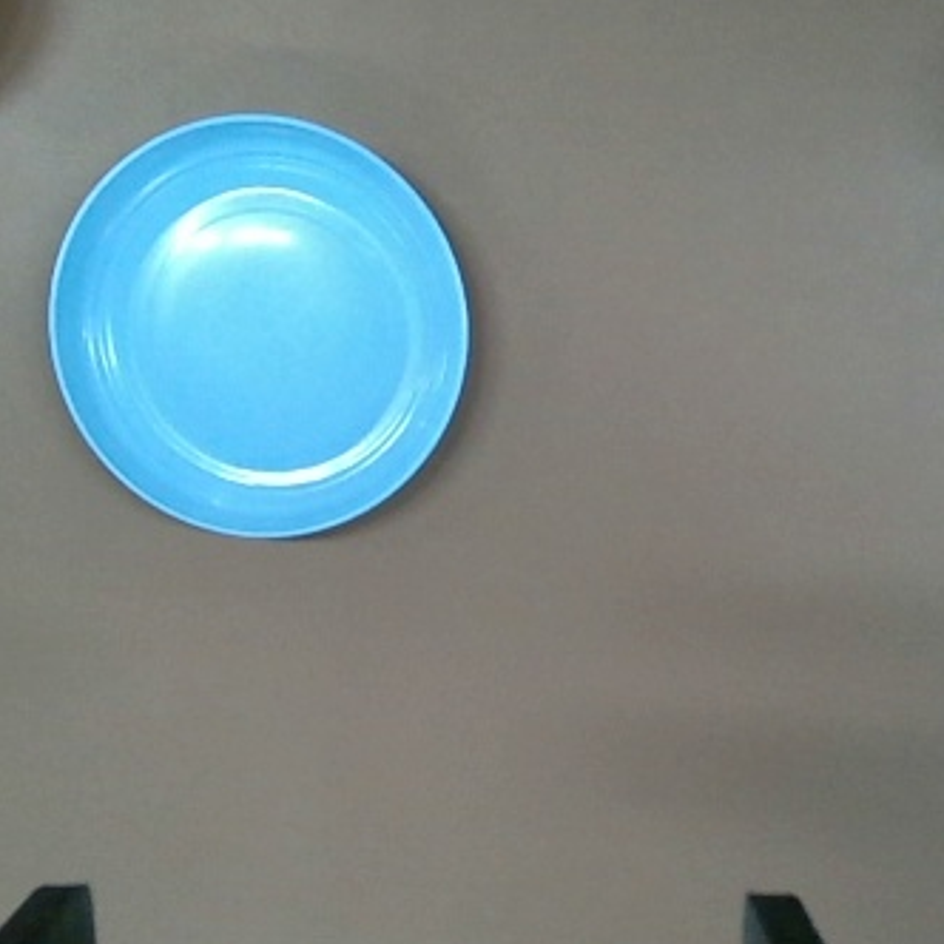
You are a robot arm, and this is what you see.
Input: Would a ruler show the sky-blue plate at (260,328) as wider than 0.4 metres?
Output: Nope
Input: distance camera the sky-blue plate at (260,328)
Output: 54.1 centimetres
